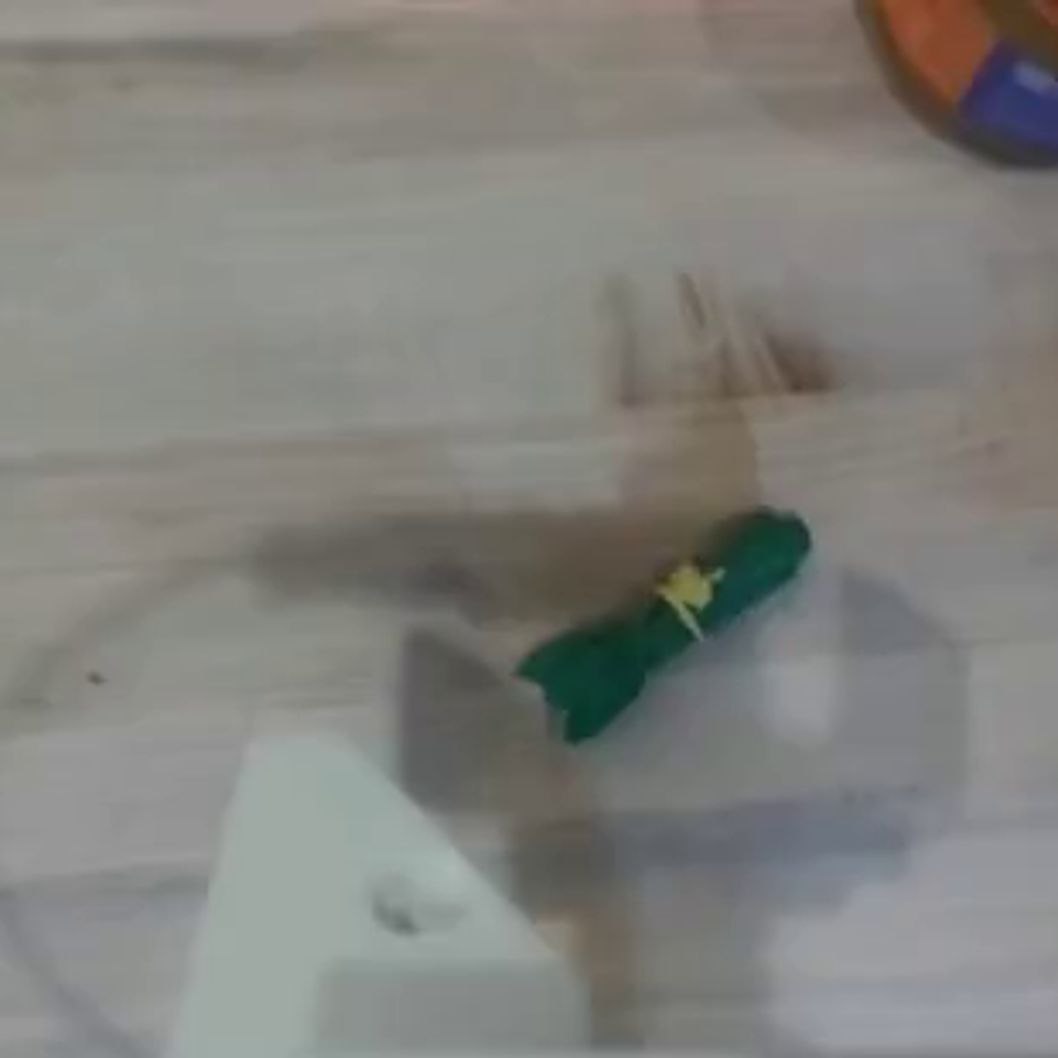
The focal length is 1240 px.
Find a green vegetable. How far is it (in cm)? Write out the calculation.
Position in the image: (667, 629)
Edge pixels: (548, 703), (807, 526)
Size in the image = sqrt((807 - 548)^2 + (703 - 526)^2) = 314 px
Physical size ≈ 10.6 cm
Distance = focal length * physical size / size in the image = 1240 * 10.6 / 314 = 41.9 cm
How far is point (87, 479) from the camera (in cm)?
41.6
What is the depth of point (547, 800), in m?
0.414
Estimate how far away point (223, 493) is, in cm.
41.8
